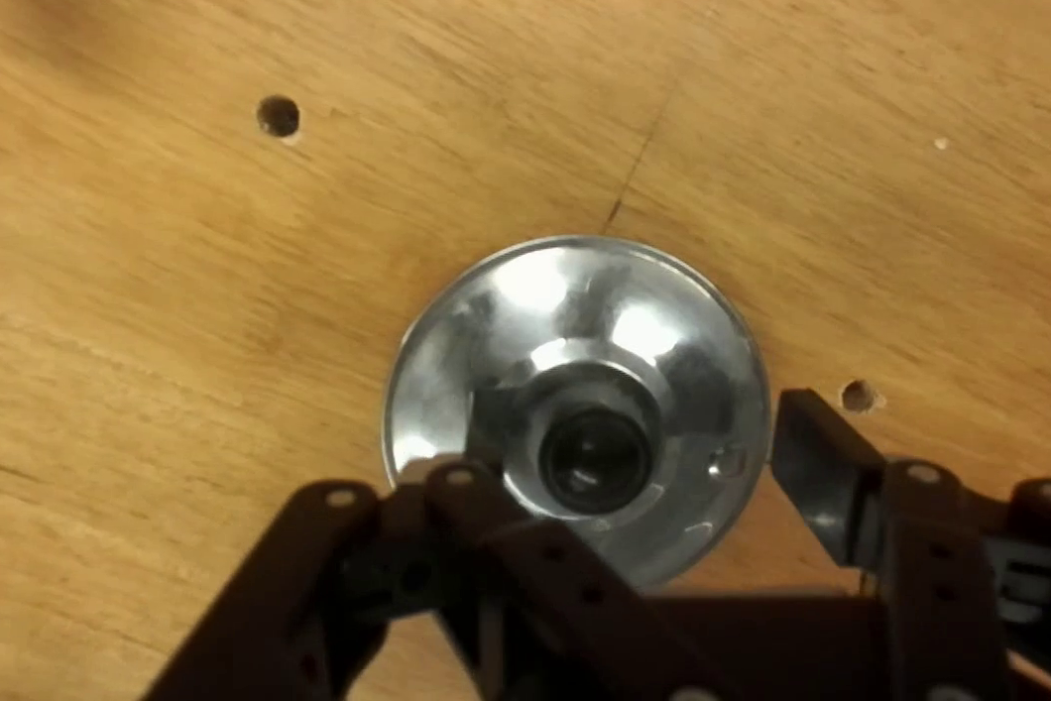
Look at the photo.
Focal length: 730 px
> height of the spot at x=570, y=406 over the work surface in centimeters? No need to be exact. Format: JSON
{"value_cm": 3}
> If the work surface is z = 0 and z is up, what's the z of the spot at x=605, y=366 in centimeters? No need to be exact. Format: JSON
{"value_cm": 2}
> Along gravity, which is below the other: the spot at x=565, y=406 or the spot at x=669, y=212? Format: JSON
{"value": "spot at x=669, y=212"}
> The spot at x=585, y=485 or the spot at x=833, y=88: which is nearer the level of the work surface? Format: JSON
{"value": "spot at x=833, y=88"}
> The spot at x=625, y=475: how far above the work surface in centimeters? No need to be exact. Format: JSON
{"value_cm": 3}
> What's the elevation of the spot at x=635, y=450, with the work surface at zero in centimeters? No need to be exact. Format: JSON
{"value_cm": 3}
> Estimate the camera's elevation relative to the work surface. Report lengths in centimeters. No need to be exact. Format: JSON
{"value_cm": 17}
